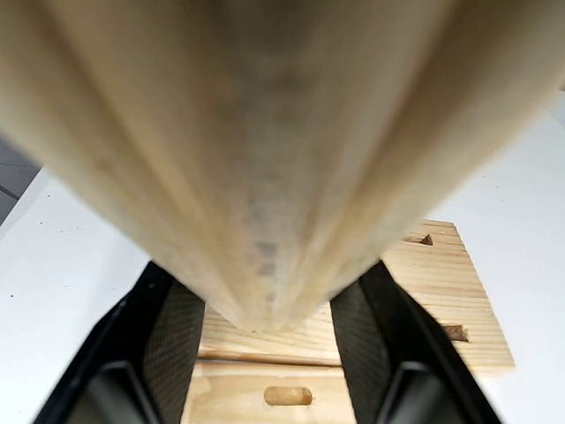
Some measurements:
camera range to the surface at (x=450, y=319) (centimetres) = 17.3
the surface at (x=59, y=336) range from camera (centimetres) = 18.5
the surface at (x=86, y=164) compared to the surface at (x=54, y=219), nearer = surface at (x=86, y=164)
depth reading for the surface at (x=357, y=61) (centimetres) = 4.0
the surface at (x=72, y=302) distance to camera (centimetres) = 20.0
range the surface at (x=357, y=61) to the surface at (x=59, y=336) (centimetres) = 24.0
